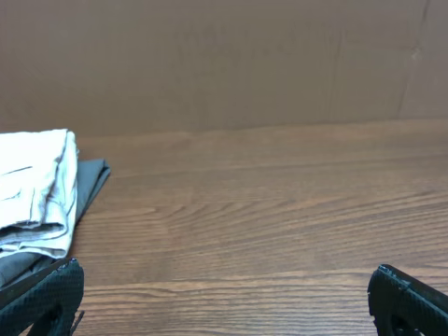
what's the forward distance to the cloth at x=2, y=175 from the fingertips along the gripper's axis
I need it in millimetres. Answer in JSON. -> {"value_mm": 242}
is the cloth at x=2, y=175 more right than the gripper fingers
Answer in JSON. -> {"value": false}
